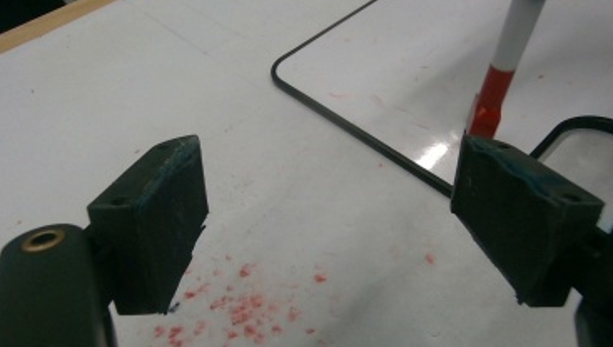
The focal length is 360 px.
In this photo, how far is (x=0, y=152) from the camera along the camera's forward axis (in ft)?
0.75

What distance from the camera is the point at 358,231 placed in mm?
160

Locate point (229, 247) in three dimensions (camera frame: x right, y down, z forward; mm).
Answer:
(-35, 34, 163)

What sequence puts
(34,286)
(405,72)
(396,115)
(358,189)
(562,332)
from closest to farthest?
1. (34,286)
2. (562,332)
3. (358,189)
4. (396,115)
5. (405,72)

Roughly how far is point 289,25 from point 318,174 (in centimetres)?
14.6

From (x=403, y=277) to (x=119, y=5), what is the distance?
35.2 centimetres

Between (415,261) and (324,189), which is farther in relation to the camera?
(324,189)

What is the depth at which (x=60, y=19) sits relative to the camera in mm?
340

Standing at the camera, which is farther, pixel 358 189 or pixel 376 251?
pixel 358 189

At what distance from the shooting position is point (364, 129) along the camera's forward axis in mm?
193

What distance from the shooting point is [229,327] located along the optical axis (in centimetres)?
14.1

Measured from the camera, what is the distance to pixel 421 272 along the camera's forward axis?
0.472 ft

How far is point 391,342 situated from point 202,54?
0.23m

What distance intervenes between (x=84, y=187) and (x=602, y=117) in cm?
26.9

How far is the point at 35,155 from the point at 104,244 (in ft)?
0.66

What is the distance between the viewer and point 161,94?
24.4cm

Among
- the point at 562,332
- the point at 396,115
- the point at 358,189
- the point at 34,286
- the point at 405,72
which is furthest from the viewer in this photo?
the point at 405,72

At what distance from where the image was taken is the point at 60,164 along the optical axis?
0.21 metres

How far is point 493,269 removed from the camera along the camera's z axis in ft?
0.46

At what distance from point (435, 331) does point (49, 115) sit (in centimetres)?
26.8

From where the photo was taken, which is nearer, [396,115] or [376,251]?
[376,251]

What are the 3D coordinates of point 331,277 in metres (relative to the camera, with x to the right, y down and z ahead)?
(0.010, 0.043, 0.148)

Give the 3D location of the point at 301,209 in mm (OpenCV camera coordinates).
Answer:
(-2, 17, 171)
